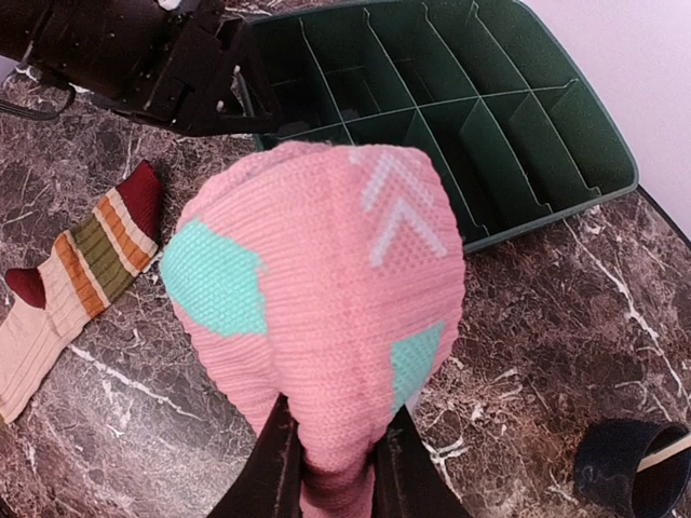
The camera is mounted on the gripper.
Question: Is it more than 48 cm from the camera to the spot at (44, 275)?
Answer: no

Question: I'd like the distance from the camera to the bunched pink sock at (324, 302). Measure in centimeters.
Answer: 6.6

Question: Pick the farther one: the spot at (187, 269) or the spot at (625, 401).
Answer: spot at (625, 401)

Question: Between the spot at (365, 191) and the spot at (644, 148), which is at greater depth?
Answer: spot at (644, 148)

Question: As seen in the photo, which lies farther from the camera: the spot at (656, 227) or the spot at (211, 457)?
Answer: spot at (656, 227)

